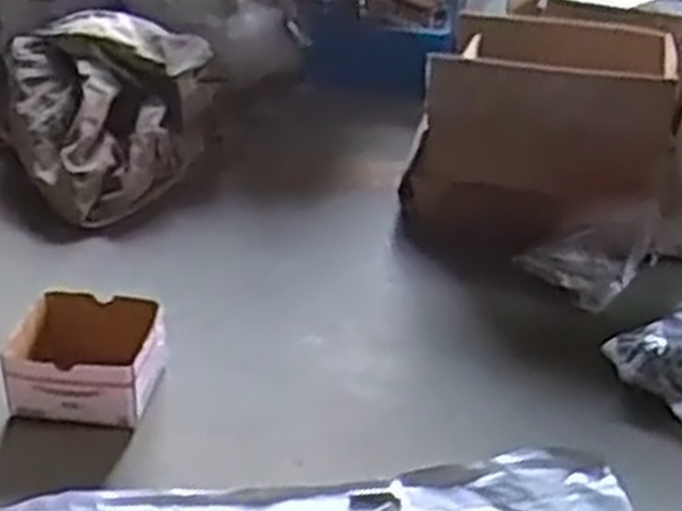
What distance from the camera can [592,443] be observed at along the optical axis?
1297mm

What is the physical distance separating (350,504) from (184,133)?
0.883m

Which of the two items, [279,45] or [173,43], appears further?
[279,45]

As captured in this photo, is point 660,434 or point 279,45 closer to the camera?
point 660,434

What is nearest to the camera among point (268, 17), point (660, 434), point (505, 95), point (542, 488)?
point (542, 488)

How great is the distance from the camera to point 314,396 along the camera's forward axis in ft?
4.250

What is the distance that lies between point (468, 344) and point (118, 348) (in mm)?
480

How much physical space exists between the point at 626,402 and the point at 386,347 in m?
0.303

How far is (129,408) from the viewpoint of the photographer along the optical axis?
1.199m

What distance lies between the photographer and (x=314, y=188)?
173.4cm

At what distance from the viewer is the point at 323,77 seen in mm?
2093

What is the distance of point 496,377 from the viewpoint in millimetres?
1365

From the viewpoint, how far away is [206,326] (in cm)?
139.5

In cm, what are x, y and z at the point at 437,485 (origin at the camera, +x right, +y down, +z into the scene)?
(10.2, 24.5, 115.8)

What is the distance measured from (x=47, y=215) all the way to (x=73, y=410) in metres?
0.506

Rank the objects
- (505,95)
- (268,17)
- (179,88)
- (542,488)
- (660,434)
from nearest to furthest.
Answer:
(542,488) → (660,434) → (505,95) → (179,88) → (268,17)

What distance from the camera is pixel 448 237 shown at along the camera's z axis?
5.388ft

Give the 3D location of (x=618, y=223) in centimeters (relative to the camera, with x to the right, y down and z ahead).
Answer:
(38.7, -4.4, 152.4)

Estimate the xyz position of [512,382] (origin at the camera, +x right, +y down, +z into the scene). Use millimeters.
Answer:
(215, 160, 1363)

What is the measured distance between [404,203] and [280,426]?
0.528 m

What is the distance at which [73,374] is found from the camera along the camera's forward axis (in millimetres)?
1174

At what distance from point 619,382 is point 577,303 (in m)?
0.178

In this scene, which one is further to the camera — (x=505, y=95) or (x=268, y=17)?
(x=268, y=17)
